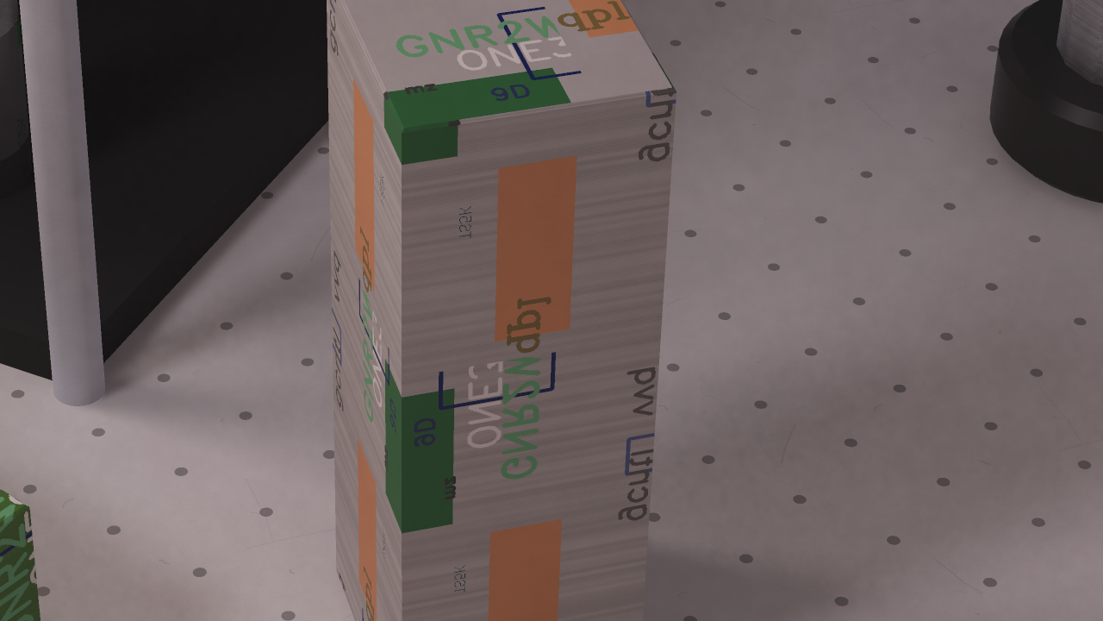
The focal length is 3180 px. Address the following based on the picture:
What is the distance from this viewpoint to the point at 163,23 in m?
1.11

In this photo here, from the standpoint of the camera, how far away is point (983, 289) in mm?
1032

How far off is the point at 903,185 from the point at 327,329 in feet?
0.68

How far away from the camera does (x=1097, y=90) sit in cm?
106.2

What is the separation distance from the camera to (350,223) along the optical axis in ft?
2.67

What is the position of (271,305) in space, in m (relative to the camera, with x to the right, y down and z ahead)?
(-0.089, -0.002, 1.014)

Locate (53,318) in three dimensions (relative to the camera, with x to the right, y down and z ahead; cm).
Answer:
(-14.9, 0.2, 95.3)

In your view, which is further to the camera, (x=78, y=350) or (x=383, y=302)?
(x=78, y=350)

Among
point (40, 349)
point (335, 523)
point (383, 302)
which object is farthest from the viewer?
point (40, 349)

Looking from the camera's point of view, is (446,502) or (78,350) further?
(78,350)

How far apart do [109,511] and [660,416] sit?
0.560 ft

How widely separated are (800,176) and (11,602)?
348 mm

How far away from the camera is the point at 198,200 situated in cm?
103.2

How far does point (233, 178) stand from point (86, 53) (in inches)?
3.60

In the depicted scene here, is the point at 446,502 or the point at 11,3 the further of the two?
the point at 11,3

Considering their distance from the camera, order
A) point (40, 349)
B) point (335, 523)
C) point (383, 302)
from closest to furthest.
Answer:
point (383, 302), point (335, 523), point (40, 349)

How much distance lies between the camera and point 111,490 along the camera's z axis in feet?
3.09

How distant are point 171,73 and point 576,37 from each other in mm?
348

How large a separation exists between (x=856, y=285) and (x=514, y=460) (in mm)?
250

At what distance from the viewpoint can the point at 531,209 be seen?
30.04 inches

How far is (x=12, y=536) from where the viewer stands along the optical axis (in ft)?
2.73

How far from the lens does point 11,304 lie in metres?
0.99

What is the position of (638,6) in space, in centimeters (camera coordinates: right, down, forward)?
(3.2, -11.1, 115.9)
